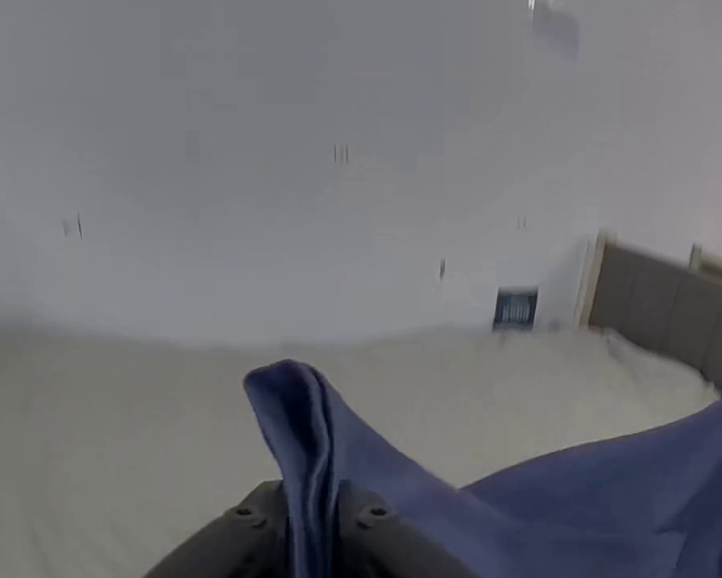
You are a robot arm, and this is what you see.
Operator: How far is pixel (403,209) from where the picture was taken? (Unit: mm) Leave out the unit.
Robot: 1219
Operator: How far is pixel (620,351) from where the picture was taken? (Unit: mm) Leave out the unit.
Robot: 1209
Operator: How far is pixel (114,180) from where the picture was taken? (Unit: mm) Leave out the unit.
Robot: 935
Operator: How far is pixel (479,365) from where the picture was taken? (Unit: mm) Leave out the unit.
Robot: 1121
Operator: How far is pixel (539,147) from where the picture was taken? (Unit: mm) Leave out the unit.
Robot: 1331
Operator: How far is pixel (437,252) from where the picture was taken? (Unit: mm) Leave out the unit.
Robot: 1291
